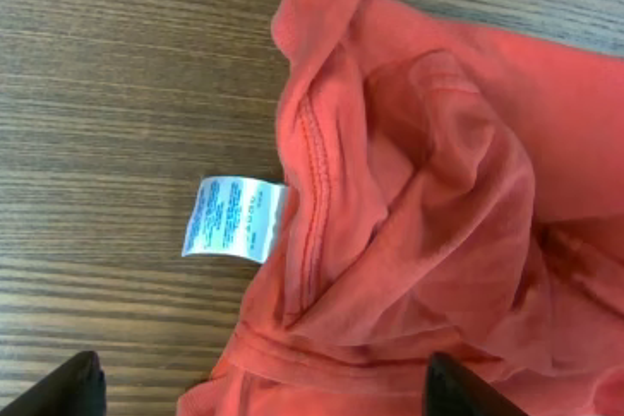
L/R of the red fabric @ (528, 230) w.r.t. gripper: right
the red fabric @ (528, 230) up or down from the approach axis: down
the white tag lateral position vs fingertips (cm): left 1.1
